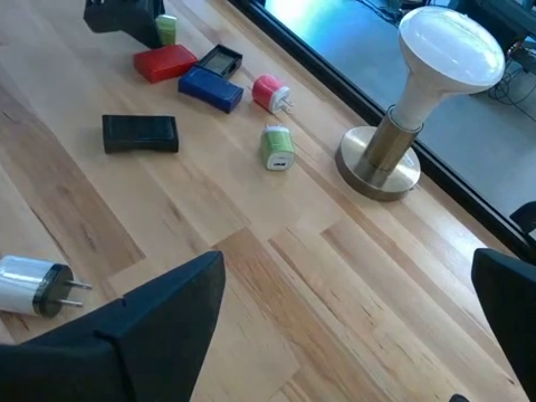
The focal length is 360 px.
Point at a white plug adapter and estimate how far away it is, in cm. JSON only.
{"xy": [26, 284], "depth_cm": 20.9}
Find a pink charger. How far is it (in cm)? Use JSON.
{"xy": [268, 94], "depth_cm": 41.0}
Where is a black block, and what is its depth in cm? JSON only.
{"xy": [140, 133], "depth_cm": 32.4}
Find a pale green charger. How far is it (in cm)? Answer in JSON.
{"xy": [278, 147], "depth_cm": 35.6}
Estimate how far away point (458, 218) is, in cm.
42.5
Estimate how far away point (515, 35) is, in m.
2.521
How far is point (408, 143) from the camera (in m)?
0.372
